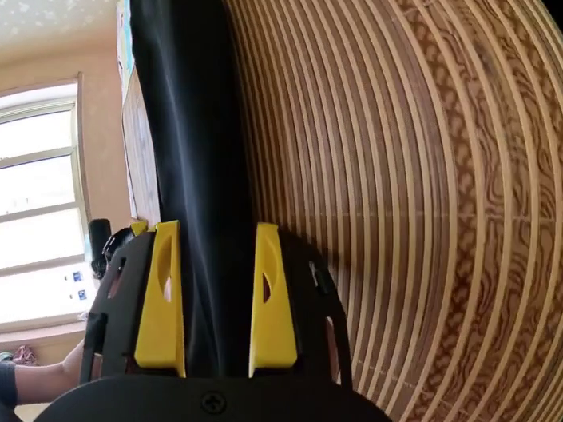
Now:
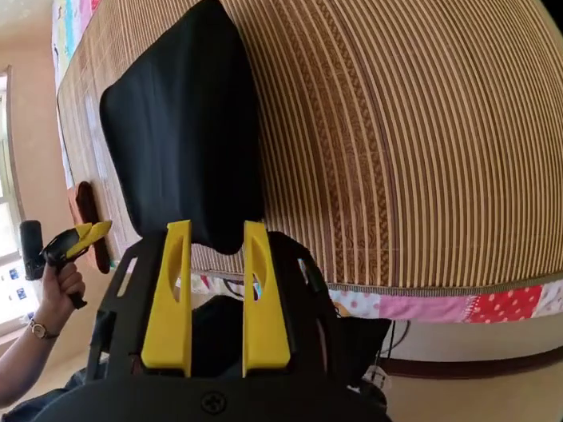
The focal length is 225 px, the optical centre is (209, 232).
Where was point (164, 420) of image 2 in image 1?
on the gripper
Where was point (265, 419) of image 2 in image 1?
on the gripper
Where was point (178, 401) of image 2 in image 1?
on the gripper
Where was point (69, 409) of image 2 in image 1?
on the gripper
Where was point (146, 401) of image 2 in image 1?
on the gripper
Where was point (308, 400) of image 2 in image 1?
on the gripper
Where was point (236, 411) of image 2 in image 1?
on the gripper
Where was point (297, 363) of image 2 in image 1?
on the gripper
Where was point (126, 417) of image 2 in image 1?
on the gripper
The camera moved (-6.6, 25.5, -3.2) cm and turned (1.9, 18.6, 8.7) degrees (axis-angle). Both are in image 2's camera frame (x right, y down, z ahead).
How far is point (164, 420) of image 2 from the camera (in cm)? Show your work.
Match in image 1: it moves with the camera, so can't triangulate
Depth by eye ~ 4.0 cm
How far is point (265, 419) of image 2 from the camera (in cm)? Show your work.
Match in image 1: it moves with the camera, so can't triangulate
Depth by eye ~ 4.0 cm
